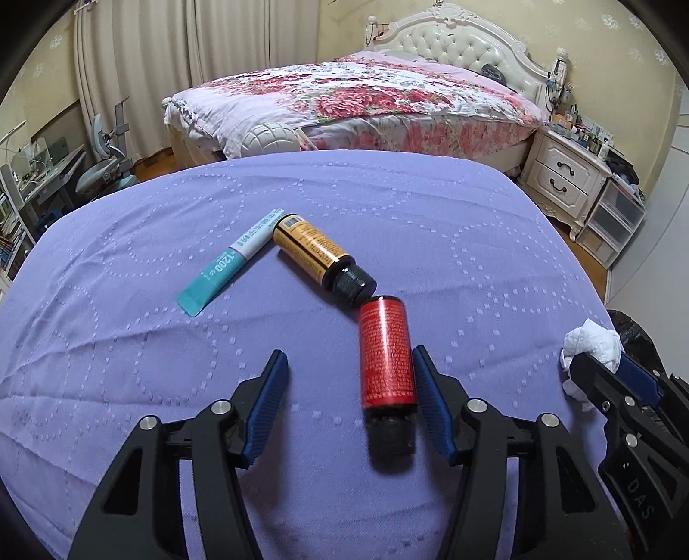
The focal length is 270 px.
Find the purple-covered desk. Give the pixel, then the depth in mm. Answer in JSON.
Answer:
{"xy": [388, 207], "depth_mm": 202}

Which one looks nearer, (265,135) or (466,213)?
(466,213)

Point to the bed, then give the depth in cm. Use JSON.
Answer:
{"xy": [366, 99], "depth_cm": 46.7}

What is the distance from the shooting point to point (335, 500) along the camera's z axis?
83 mm

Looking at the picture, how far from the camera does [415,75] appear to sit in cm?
107.3

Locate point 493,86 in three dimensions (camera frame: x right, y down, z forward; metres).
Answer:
(0.843, -1.180, 1.018)

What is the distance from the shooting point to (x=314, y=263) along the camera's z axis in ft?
0.467

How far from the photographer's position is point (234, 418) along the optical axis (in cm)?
7.1

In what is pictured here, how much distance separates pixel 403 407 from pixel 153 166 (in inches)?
109.15

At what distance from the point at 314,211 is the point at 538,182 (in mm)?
1700

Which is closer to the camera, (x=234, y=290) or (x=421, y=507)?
(x=421, y=507)

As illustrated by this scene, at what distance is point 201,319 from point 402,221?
153 millimetres

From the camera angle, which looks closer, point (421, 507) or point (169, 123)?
point (421, 507)

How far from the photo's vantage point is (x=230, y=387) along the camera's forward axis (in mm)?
113

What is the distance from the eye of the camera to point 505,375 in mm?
118

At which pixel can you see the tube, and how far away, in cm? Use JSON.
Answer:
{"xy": [233, 263], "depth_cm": 15.3}

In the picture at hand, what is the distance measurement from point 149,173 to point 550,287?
8.725 feet

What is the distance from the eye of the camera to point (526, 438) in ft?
0.197

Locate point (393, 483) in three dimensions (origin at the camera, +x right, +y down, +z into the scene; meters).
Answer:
(0.019, 0.082, 0.088)

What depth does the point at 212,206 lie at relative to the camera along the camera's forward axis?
204mm

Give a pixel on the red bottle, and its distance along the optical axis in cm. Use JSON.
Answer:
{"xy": [386, 358], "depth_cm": 10.4}
